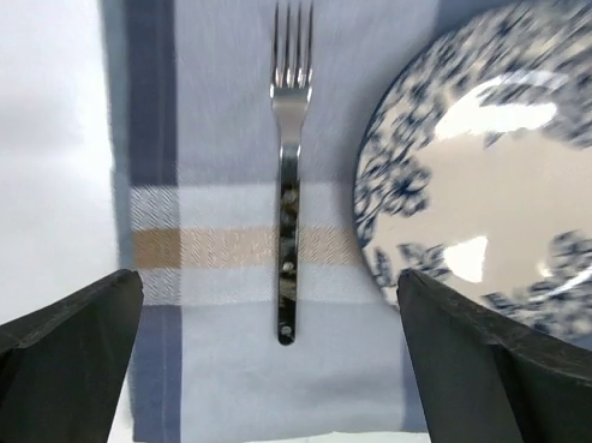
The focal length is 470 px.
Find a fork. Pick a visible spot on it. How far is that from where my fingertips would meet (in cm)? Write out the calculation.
Where the fingertips would meet: at (269, 276), depth ≈ 14.9 cm
Fork: at (287, 232), depth ≈ 30.0 cm
Ahead = object depth - fingertip depth = 30.0 - 14.9 = 15.1 cm
Right of the fingertips ≈ 0.6 cm
Down from the fingertips ≈ -1.2 cm
Distance = √(ahead² + right² + down²) = √(15.1² + 0.6² + (-1.2)²) = 15.2 cm
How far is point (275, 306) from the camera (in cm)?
31.4
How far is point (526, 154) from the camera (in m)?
0.30
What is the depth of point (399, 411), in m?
0.32
